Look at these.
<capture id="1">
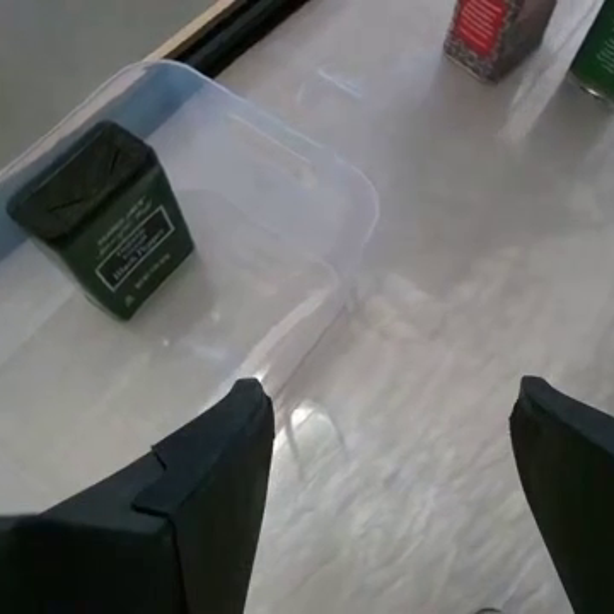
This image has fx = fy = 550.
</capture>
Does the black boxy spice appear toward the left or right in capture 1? left
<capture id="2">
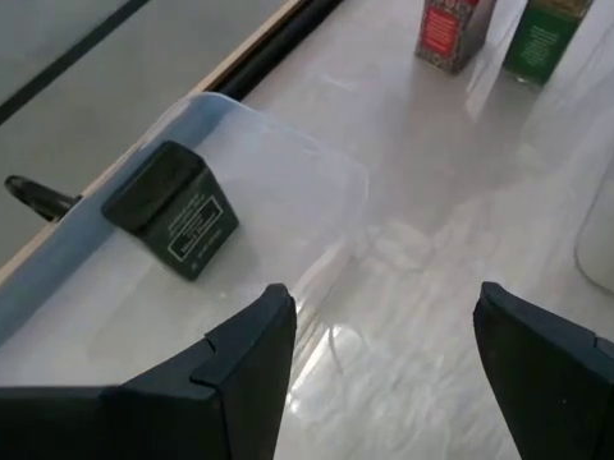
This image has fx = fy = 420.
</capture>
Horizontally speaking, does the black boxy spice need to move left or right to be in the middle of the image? right
